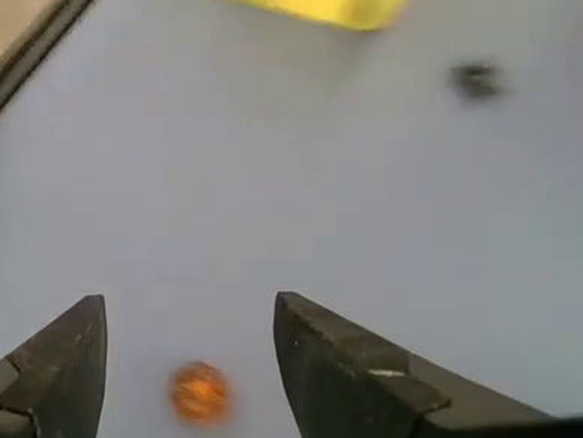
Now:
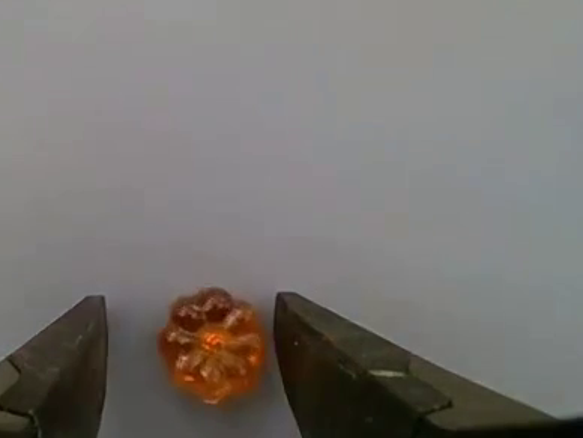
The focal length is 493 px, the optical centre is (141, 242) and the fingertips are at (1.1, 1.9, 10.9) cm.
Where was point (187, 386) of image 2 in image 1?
[182, 407]
